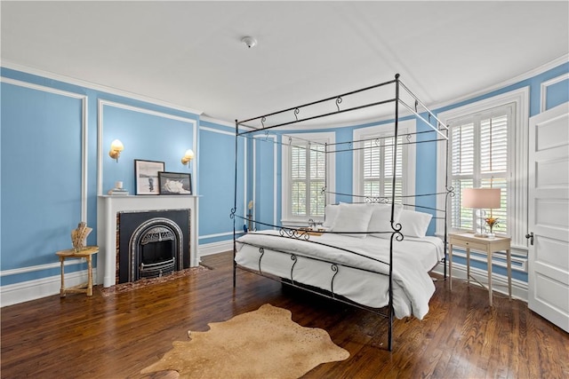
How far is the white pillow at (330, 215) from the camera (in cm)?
446.5
